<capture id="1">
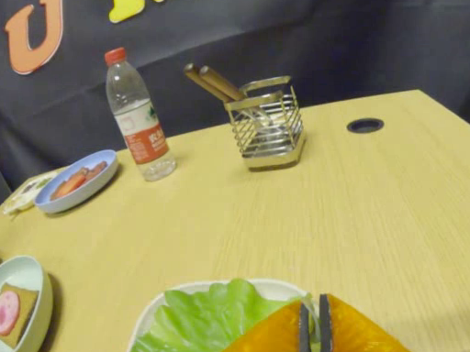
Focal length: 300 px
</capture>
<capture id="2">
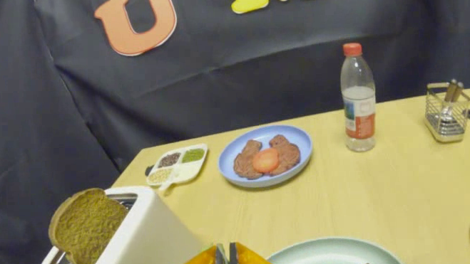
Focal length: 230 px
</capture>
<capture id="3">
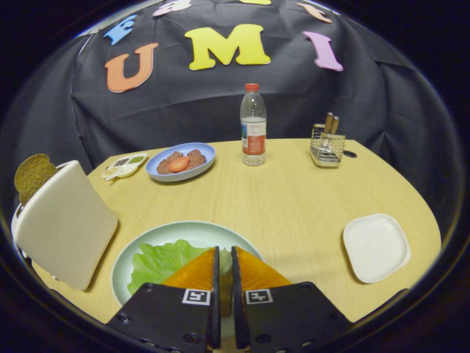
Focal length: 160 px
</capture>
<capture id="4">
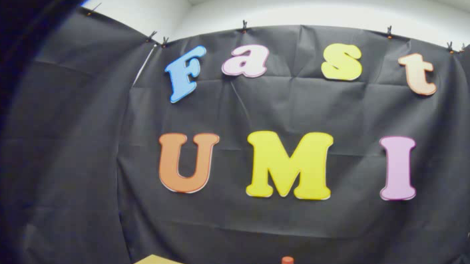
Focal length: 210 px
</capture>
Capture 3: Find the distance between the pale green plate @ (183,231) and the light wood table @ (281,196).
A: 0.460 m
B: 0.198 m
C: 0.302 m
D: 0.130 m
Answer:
B
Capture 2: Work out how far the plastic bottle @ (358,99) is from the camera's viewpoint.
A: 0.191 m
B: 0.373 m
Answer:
B
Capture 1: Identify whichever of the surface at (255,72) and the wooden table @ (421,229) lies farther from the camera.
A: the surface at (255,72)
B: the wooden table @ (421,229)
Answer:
A
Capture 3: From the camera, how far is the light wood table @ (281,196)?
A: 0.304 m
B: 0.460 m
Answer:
A
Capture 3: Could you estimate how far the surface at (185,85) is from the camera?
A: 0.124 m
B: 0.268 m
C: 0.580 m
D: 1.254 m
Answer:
C
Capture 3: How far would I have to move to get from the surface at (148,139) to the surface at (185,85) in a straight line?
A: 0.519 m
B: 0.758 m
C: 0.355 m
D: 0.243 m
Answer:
C
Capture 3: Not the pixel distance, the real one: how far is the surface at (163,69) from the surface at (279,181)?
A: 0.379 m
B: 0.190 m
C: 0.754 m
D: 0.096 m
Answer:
C
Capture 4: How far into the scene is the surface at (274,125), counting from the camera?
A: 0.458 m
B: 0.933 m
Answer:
B
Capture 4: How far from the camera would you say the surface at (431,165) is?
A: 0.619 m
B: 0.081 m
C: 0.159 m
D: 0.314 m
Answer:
A
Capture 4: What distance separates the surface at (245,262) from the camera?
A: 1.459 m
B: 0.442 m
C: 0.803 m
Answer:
C
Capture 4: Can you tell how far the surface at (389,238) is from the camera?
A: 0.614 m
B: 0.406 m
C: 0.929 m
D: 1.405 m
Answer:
A
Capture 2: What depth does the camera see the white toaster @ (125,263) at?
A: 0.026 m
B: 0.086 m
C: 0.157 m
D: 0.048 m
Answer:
C
